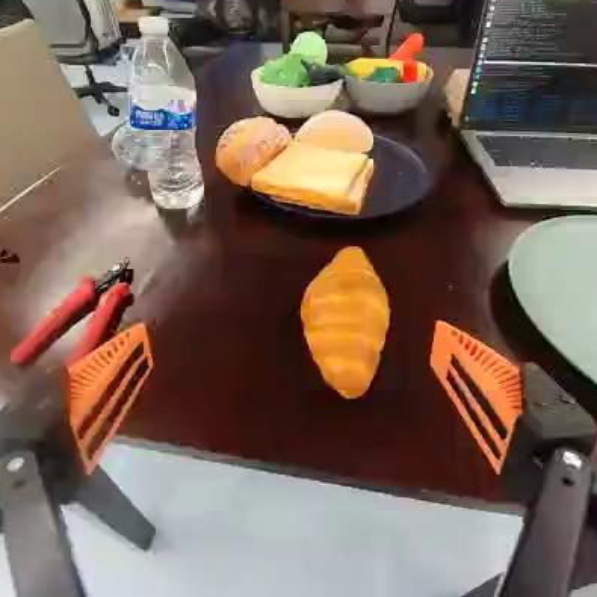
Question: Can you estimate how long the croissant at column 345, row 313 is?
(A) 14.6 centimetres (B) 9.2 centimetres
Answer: (B) 9.2 centimetres

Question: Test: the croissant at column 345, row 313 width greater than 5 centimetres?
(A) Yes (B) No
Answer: (A) Yes

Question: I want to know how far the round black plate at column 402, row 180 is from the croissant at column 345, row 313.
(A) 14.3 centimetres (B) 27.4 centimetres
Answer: (B) 27.4 centimetres

